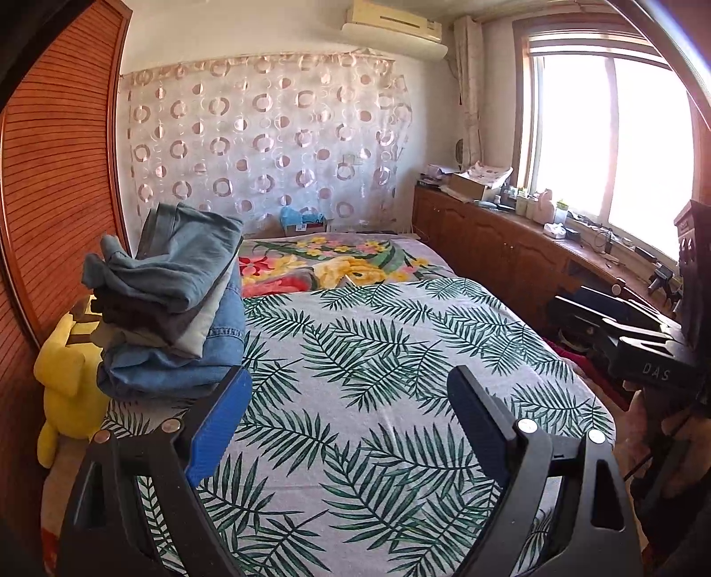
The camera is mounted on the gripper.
Guess how far point (x=248, y=84) is from the lens. Answer in cm. Number only.
137.1
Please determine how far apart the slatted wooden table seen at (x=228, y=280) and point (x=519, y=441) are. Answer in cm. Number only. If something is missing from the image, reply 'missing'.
missing
Need depth of the leaf-print sheet seen at (x=378, y=355) from the camera. Answer in cm. Number only. If something is missing from the image, reply 'missing'.
35.9
